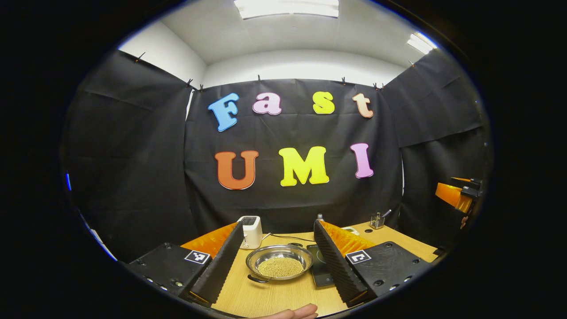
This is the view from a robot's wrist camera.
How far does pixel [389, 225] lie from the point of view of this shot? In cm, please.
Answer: around 76.2 centimeters
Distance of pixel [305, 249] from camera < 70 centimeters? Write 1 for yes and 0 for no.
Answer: 1
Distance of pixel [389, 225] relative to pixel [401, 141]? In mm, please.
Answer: around 772 millimeters
